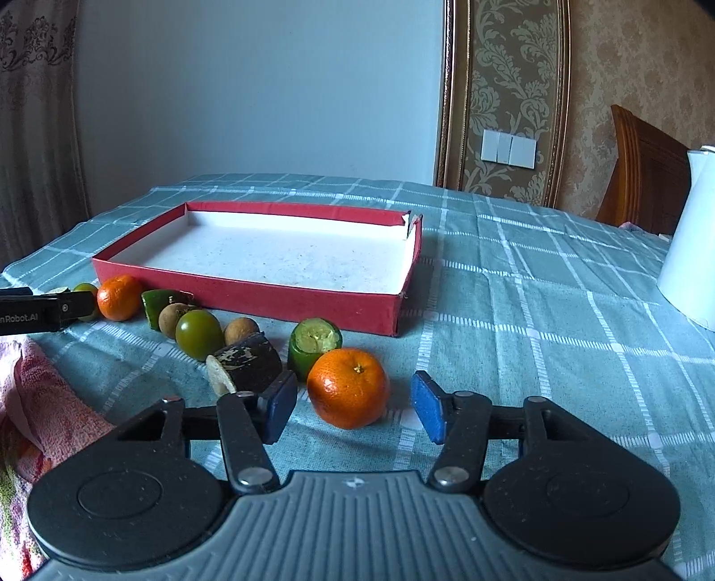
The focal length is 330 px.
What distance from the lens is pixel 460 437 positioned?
6.9 cm

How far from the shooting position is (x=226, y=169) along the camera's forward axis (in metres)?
0.92

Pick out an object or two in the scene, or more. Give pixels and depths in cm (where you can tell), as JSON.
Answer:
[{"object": "wooden chair", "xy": [644, 165]}, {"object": "teal cloth", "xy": [536, 313], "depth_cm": 27.3}, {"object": "brown longan", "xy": [241, 330]}, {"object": "white jug", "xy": [690, 250]}, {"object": "green fruit", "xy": [199, 333], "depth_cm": 19.8}, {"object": "pink towel", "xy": [40, 402]}]

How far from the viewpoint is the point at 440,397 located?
0.10m

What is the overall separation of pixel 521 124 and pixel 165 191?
0.94 metres

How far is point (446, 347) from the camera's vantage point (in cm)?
23.0

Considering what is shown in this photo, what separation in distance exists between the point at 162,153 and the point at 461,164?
922mm

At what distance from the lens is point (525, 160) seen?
81.3cm

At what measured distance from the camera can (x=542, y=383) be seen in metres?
0.20

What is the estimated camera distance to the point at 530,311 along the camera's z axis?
0.28 metres

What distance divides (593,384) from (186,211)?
0.51 meters

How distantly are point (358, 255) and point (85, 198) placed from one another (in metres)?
1.17

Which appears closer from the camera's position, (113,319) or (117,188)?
(113,319)

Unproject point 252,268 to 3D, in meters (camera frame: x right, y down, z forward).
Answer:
(-0.102, -0.030, 0.323)

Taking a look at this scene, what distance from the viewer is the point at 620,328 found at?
0.25 meters

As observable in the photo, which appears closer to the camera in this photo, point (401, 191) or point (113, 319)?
point (113, 319)

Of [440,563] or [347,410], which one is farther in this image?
[347,410]

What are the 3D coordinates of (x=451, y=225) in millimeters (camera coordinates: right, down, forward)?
(140, -106, 460)
